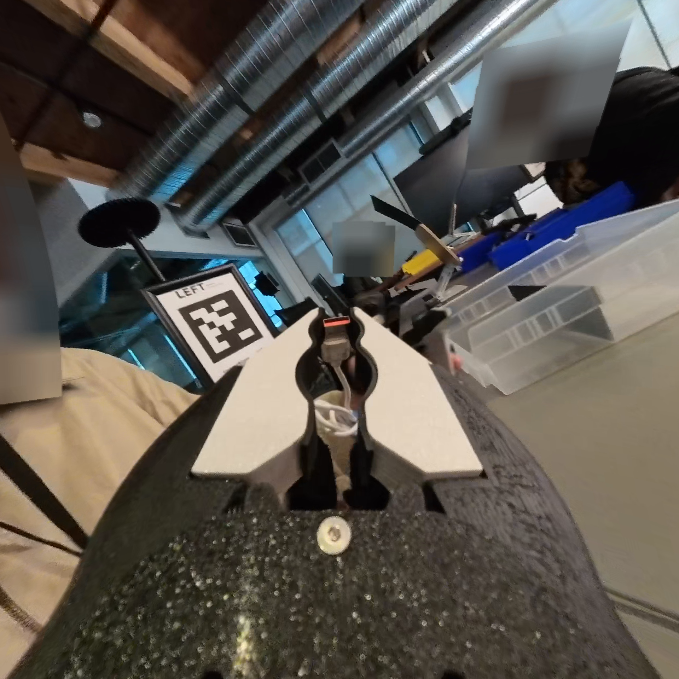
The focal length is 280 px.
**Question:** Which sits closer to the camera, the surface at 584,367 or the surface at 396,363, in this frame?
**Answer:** The surface at 396,363

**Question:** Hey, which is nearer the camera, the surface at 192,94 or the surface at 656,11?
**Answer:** The surface at 192,94

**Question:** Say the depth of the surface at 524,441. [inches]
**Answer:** Approx. 11.0 inches

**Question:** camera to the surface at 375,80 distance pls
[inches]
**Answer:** Approx. 149.4 inches

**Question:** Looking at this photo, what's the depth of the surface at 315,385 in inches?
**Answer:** Approx. 43.2 inches

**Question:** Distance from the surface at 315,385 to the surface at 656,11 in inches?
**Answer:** Approx. 248.0 inches

